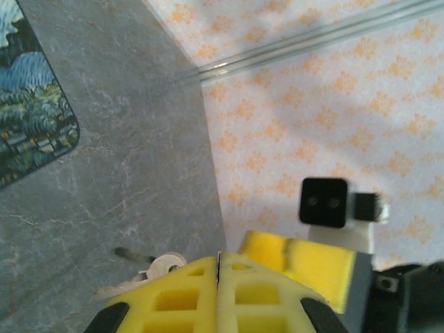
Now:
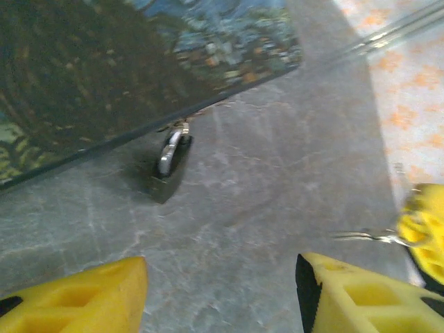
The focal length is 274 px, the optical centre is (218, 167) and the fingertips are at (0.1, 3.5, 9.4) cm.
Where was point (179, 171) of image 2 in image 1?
out of view
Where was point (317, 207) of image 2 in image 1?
[136, 251]
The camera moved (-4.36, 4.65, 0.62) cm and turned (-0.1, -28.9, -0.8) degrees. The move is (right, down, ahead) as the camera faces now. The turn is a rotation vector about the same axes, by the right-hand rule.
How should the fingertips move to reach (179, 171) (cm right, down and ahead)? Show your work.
In image 1: out of view, so can't triangulate
Estimated depth ≈ 14.6 cm
Right of the camera = (x − centre x) × depth ÷ focal length = (179 − 218) × 14.6 ÷ 274 = -2.1 cm
Down from the camera = (y − centre y) × depth ÷ focal length = (171 − 167) × 14.6 ÷ 274 = 0.2 cm
Offset = (right, down, depth) − fingertips = (-2.1, 0.2, 14.6) − (0.1, 3.5, 9.4) = (-2.2, -3.3, 5.2) cm
If I closed now, would that point be between the fingertips? no
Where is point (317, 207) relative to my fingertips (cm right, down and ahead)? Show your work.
In image 1: (136, 251)
Lens distortion: small
With the camera's turn undone = (136, 251) rotated by (0.1, 28.9, 0.8) degrees = (276, 249)
Parallax in y = 249 − 207 = 42 px
Pixels from centre = 249 − 167 = 82 px
Depth = (focal length × move down − pixels from centre × move ahead) ÷ parallax = (274 × 4.65 − 82 × 0.62) ÷ 42 = (1274.1 − 50.84) ÷ 42 = 1223.26 ÷ 42 = 29.1 cm
Right of the camera = (x − centre x) × depth ÷ focal length = (317 − 218) × 29.1 ÷ 274 = 10.5 cm
Down from the camera = (y − centre y) × depth ÷ focal length = (207 − 167) × 29.1 ÷ 274 = 4.2 cm
Offset = (right, down, depth) − fingertips = (10.5, 4.2, 29.1) − (0.1, 3.5, 9.4) = (10.4, 0.7, 19.7) cm
If I closed now, would that point be between the fingertips? no
